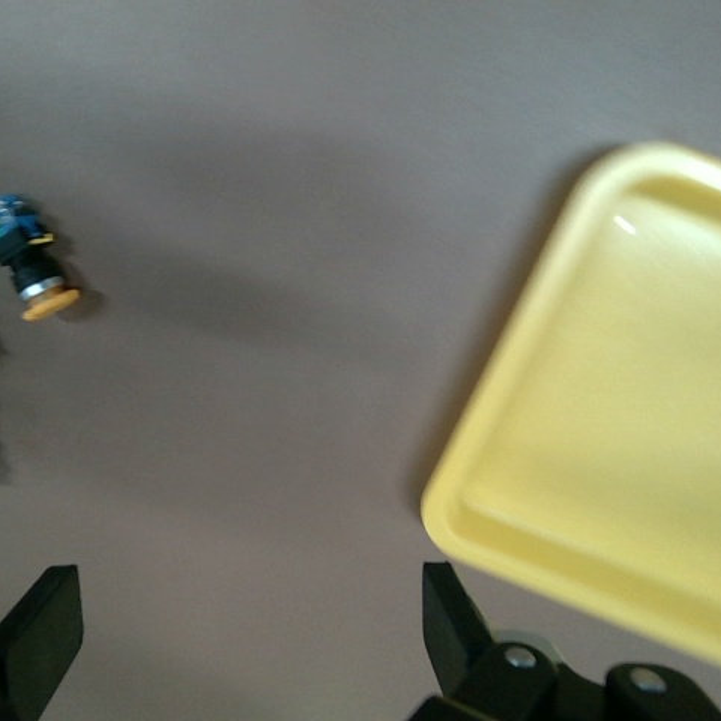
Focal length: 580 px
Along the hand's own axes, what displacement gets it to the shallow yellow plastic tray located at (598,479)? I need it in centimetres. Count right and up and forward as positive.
(20.9, -3.9, 20.0)
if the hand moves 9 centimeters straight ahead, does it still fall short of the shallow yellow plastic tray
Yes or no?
Yes
